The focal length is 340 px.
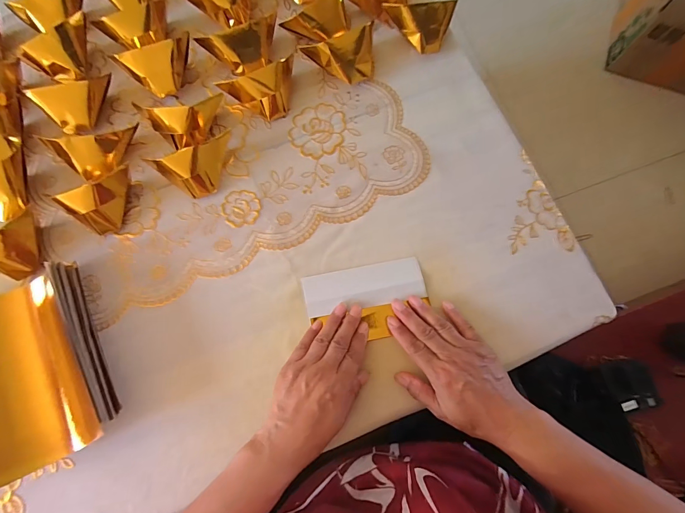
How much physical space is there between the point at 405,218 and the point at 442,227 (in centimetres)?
4.6

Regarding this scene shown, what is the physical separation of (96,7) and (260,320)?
1.625ft

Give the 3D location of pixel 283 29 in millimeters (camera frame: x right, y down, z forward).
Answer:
(-78, -301, 457)

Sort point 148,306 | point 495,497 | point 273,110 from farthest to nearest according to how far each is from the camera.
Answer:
1. point 273,110
2. point 148,306
3. point 495,497

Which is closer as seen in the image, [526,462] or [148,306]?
[526,462]

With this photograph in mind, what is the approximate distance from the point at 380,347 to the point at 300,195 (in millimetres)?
203

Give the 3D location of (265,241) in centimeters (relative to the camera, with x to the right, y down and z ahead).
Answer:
(-9.1, -1.7, 40.6)

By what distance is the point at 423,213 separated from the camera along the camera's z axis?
0.416 m

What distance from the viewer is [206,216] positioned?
0.414m

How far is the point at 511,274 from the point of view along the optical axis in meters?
0.402

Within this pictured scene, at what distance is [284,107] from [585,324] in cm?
43.9

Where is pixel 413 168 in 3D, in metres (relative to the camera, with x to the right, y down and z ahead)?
(0.088, -0.109, 0.427)

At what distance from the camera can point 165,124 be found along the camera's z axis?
0.406m

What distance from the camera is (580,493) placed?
0.281 metres

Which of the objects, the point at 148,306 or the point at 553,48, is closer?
the point at 148,306

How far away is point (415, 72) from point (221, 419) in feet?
1.594

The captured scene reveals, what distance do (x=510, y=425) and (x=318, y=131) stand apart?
38.6 cm

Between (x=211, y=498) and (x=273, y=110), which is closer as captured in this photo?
(x=211, y=498)

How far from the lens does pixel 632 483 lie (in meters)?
0.275

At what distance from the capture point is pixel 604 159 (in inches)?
44.84

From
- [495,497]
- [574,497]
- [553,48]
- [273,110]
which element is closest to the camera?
[574,497]

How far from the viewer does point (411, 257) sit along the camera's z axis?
40.1cm

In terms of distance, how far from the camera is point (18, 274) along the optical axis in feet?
1.266
